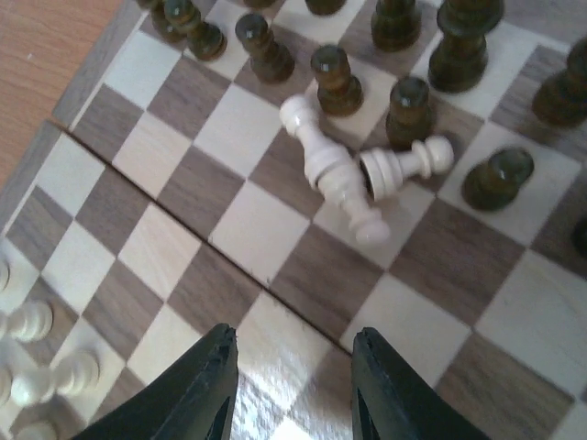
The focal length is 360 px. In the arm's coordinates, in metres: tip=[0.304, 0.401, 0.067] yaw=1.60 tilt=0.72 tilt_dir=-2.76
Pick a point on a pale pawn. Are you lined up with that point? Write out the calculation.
Pale pawn: pixel (331, 170)
Where the gripper would land if lowered vertically: (322, 329)
Error right in the picture ≈ 0.007 m
Error up in the picture ≈ 0.050 m
Picture right, in the arm's axes = (cos(yaw), sin(yaw)) = (cos(1.60), sin(1.60)) = (-0.029, 1.000)
Picture up, in the arm's axes = (-sin(yaw), cos(yaw)) = (-1.000, -0.029)
Move = error right × picture right + error up × picture up = 0.007 × (-0.029, 1.000) + 0.050 × (-1.000, -0.029) = (-0.050, 0.006) m
New position = tip + move = (0.304, 0.401) + (-0.050, 0.006) = (0.254, 0.407) m
Length of the move = √((-0.050)² + 0.006²) = 0.050 m
Lined up (within 0.02 m)? 0.050 ≥ 0.02, so no
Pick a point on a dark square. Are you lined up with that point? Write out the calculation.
Dark square: pixel (115, 205)
Where the gripper would land if lowered vertically: (322, 329)
Error right in the picture ≈ -0.090 m
Error up in the picture ≈ 0.049 m
Picture right, in the arm's axes = (cos(yaw), sin(yaw)) = (cos(1.60), sin(1.60)) = (-0.029, 1.000)
Picture up, in the arm's axes = (-sin(yaw), cos(yaw)) = (-1.000, -0.029)
Move = error right × picture right + error up × picture up = -0.090 × (-0.029, 1.000) + 0.049 × (-1.000, -0.029) = (-0.046, -0.091) m
New position = tip + move = (0.304, 0.401) + (-0.046, -0.091) = (0.258, 0.310) m
Length of the move = √((-0.046)² + (-0.091)²) = 0.102 m
Lined up (within 0.02 m)? 0.102 ≥ 0.02, so no
